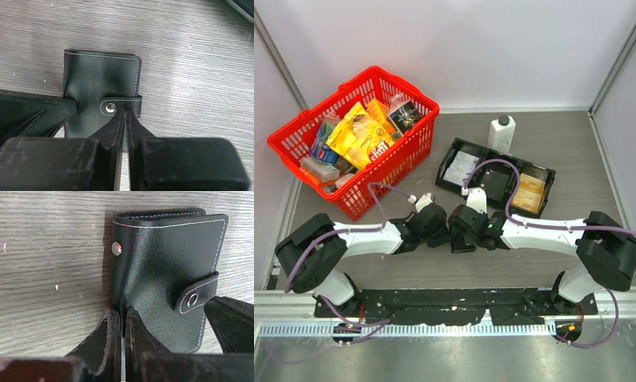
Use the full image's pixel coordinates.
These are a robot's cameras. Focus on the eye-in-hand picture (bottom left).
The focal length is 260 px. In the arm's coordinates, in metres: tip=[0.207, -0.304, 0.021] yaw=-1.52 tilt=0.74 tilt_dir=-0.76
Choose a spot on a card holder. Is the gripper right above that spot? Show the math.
Card holder: at (169, 271)
Going straight down, the gripper lands at: (112, 310)
Error right in the picture ≈ 0.027 m
Error up in the picture ≈ 0.025 m
Picture right, in the arm's axes = (cos(yaw), sin(yaw)) = (cos(-1.52), sin(-1.52)) = (0.051, -0.999)
Picture up, in the arm's axes = (-sin(yaw), cos(yaw)) = (0.999, 0.051)
Move = error right · picture right + error up · picture up = 0.027 · (0.051, -0.999) + 0.025 · (0.999, 0.051) = (0.026, -0.026) m
New position = tip + move = (0.207, -0.304) + (0.026, -0.026) = (0.233, -0.330) m
Distance to move = √(0.026² + (-0.026)²) = 0.037 m
Lined up (within 0.02 m)? 0.037 ≥ 0.02, so no
